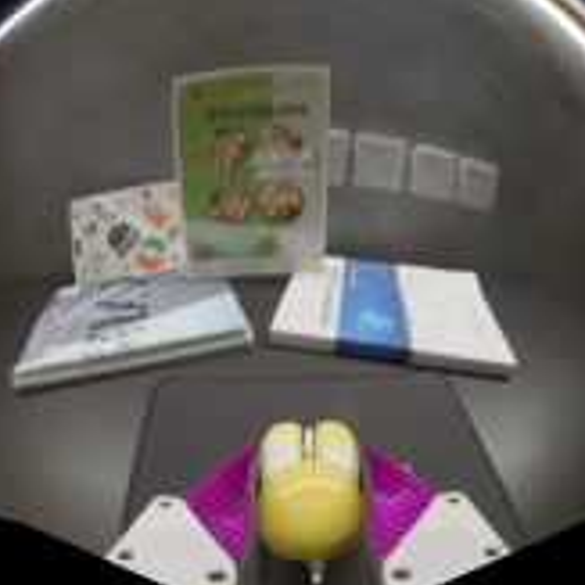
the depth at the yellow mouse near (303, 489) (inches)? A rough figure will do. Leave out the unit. 4
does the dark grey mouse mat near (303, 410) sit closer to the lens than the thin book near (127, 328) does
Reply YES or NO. YES
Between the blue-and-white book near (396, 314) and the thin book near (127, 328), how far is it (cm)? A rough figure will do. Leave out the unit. 33
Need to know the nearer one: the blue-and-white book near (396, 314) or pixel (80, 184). blue-and-white book near (396, 314)
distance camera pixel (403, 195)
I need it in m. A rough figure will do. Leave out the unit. 0.51
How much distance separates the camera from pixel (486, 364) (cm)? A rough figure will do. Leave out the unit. 31
